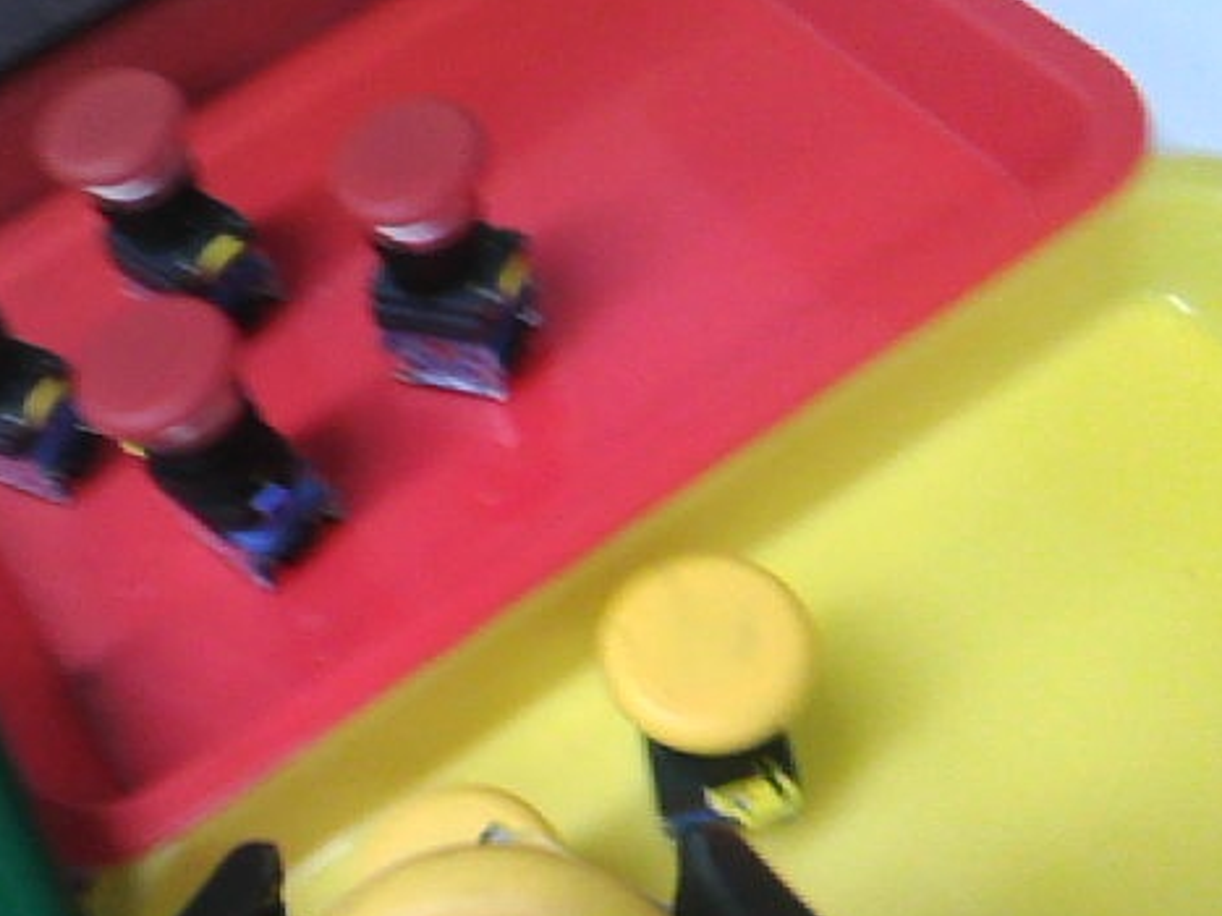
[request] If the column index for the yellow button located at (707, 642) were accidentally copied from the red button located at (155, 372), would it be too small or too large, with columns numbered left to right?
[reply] too small
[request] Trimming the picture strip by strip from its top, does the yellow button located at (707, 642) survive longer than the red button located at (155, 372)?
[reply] yes
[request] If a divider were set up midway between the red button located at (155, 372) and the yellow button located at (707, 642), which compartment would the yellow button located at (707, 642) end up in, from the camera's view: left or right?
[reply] right
